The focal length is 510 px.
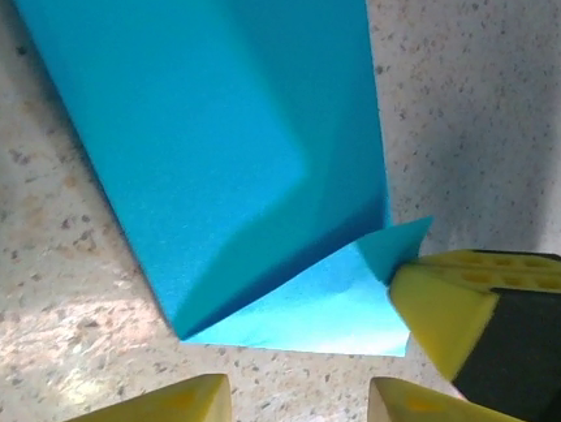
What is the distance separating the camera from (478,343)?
162 mm

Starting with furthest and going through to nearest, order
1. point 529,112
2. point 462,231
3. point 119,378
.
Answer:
point 529,112 > point 462,231 > point 119,378

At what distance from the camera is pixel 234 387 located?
166 millimetres

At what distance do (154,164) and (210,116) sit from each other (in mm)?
20

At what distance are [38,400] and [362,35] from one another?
138mm

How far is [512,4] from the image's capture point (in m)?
0.24

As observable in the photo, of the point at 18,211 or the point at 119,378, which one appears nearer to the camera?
the point at 18,211

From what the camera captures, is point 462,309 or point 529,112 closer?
point 462,309

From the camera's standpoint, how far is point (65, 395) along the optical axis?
0.12 meters

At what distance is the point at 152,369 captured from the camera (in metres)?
0.14

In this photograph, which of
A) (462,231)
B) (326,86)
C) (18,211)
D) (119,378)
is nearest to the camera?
(18,211)

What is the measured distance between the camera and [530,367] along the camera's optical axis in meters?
0.16

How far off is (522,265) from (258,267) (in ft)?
0.33

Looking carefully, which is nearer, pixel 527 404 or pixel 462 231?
pixel 527 404

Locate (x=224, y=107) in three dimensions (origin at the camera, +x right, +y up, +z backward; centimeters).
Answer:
(-1.5, 2.7, -13.4)

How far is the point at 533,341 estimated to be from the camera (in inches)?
6.23

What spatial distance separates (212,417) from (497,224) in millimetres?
252

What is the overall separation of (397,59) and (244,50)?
76 millimetres

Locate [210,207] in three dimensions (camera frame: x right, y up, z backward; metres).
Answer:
(-0.019, 0.001, -0.137)

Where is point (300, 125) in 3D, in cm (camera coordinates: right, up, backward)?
(0.6, 2.6, -15.3)

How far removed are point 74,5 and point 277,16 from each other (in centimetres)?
5.6

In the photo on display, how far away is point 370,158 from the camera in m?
0.18

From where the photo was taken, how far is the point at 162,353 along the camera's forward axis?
5.61 inches
